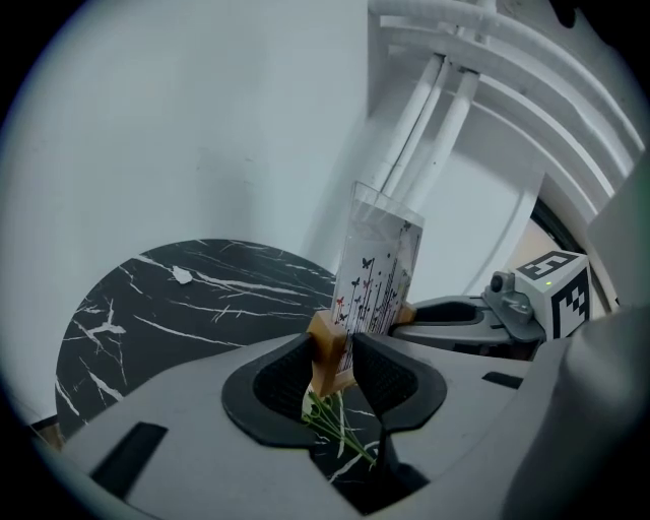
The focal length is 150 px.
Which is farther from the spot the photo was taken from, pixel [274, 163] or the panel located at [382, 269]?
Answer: Pixel [274, 163].
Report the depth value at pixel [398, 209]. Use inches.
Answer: 3.9 in.
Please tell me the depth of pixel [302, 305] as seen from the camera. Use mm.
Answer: 401 mm.
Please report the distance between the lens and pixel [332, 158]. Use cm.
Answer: 69.8 cm.
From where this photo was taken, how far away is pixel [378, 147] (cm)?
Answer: 68.1 cm.
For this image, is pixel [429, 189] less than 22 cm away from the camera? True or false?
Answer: False.
